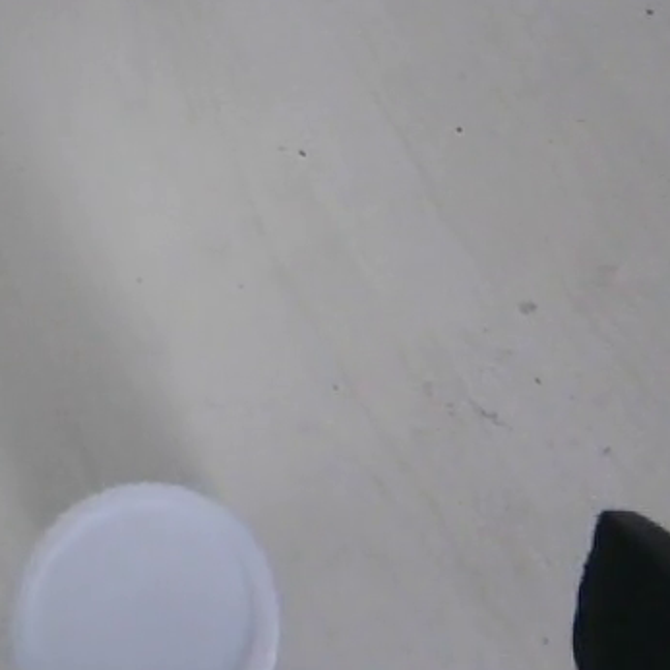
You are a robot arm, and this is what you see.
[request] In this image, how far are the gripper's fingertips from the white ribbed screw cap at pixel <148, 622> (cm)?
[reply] 1.6 cm
